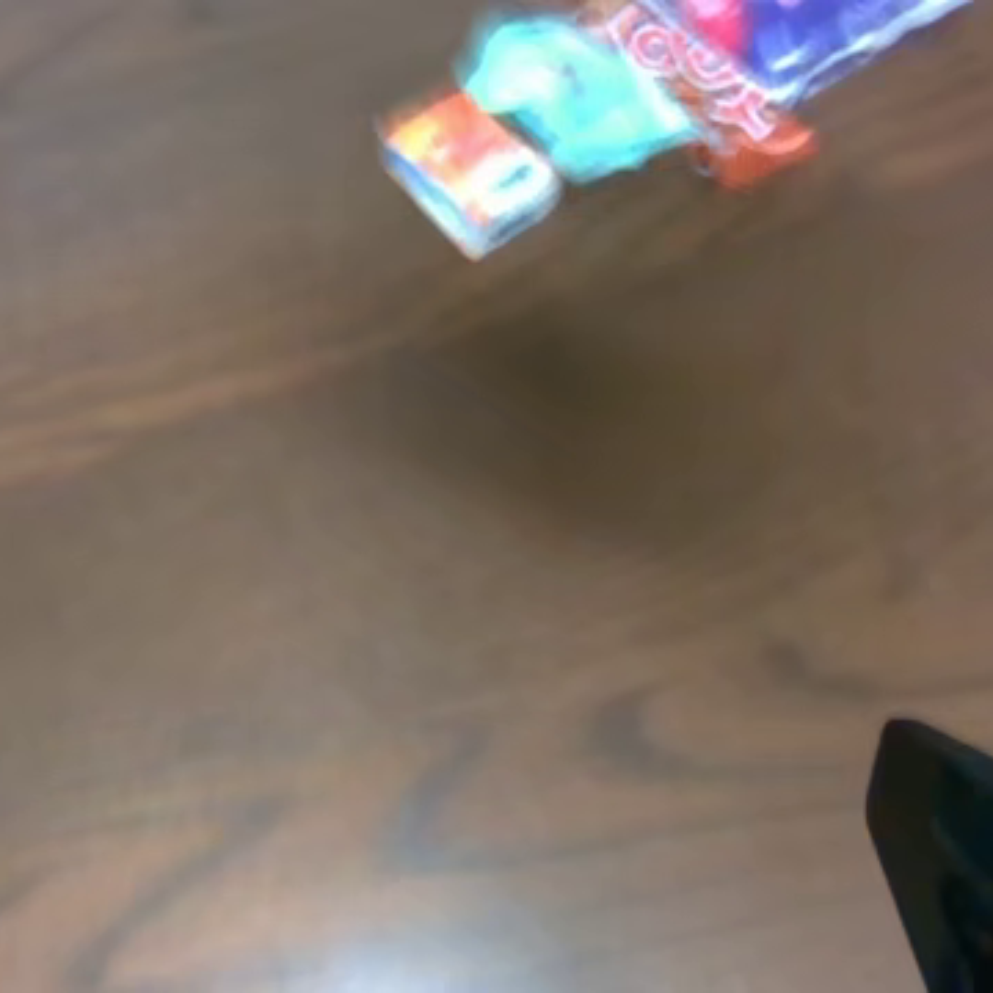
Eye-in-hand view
my fingertips and the orange pack @ column 751, row 142, less than 680 mm apart? Yes or no?
yes

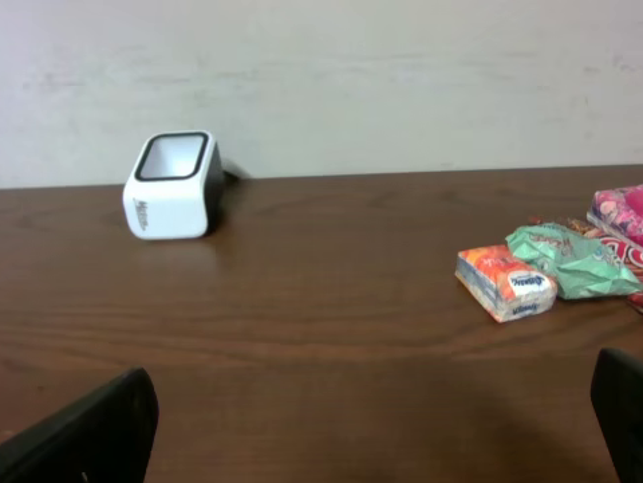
my fingertips and the green packet, less than 400 mm apart? Yes or no?
yes

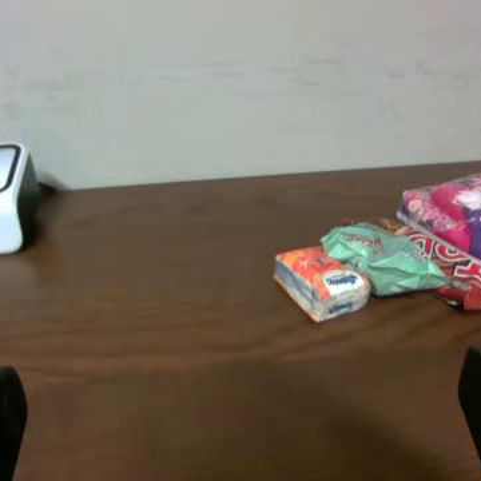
my fingertips and the green packet, less than 680 mm apart? Yes or no?
yes

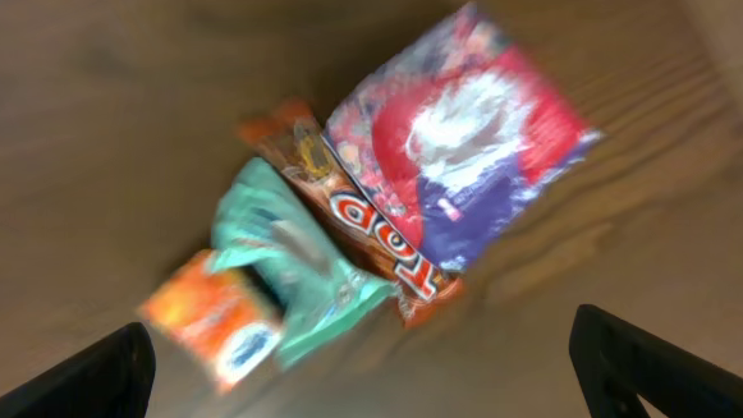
my fingertips and the green packet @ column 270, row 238, less than 300 mm apart? Yes or no?
yes

